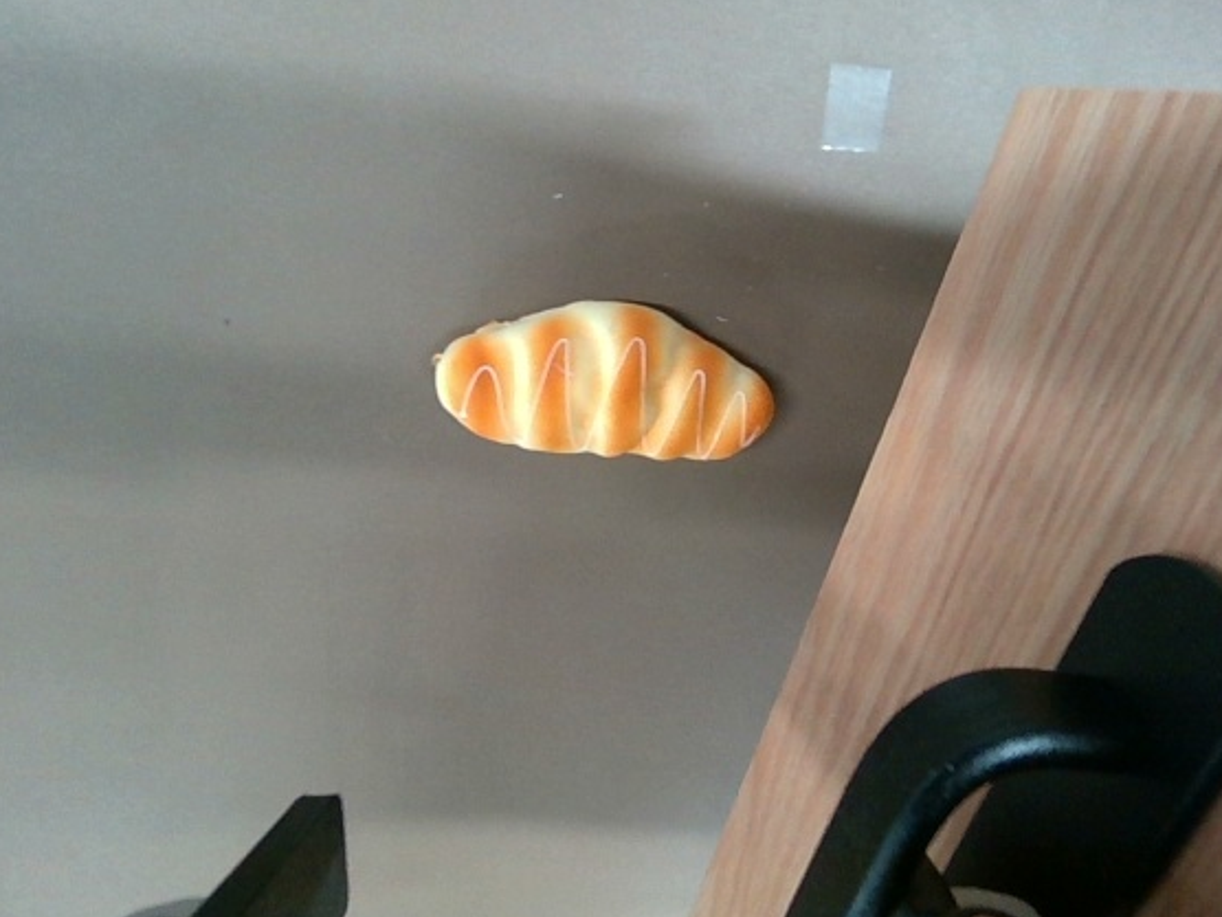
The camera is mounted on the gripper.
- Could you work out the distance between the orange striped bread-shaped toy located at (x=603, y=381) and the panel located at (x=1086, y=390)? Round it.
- 0.21 meters or so.
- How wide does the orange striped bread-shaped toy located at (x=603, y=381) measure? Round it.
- I'd put it at 0.06 meters.
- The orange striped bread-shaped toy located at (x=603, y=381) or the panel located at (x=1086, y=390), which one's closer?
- Pretty sure it's the panel.
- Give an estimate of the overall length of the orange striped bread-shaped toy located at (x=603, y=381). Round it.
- 0.14 meters, roughly.
